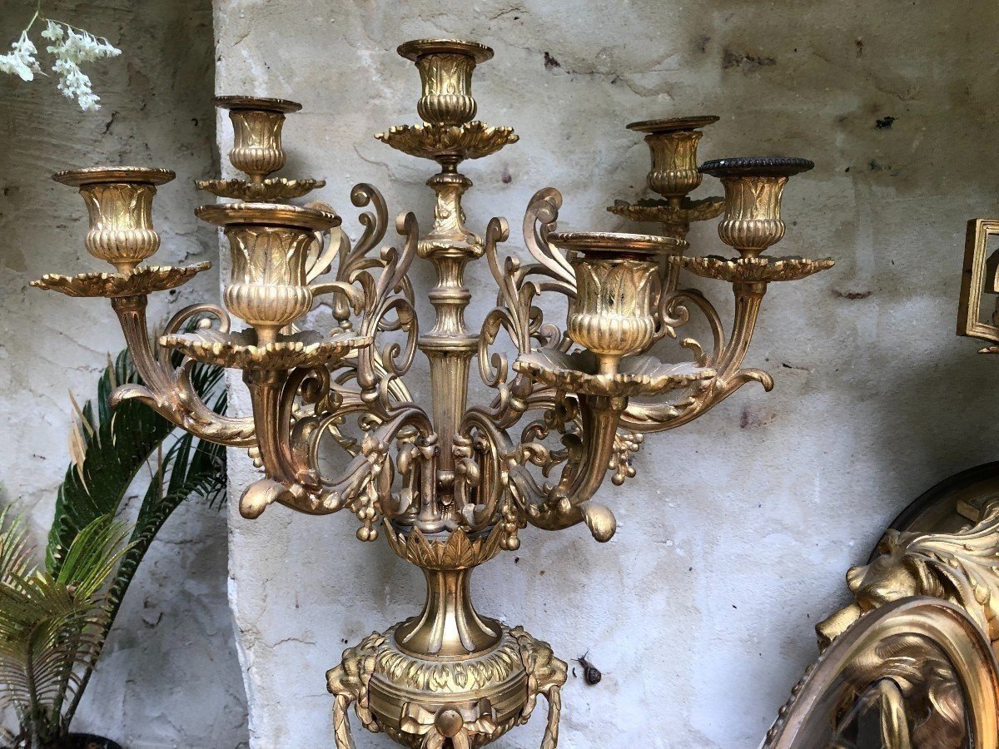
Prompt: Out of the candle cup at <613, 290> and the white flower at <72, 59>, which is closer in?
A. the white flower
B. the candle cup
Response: B

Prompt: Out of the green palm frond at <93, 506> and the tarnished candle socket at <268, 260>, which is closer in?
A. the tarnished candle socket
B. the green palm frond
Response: A

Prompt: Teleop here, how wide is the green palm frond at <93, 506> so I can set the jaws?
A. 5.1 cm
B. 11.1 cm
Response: B

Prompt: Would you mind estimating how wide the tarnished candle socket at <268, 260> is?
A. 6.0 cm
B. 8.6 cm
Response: A

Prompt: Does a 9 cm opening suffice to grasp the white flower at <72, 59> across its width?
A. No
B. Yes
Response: B

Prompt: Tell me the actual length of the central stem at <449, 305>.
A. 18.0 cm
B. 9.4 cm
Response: A

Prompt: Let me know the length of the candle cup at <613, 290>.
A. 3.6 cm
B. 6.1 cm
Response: B

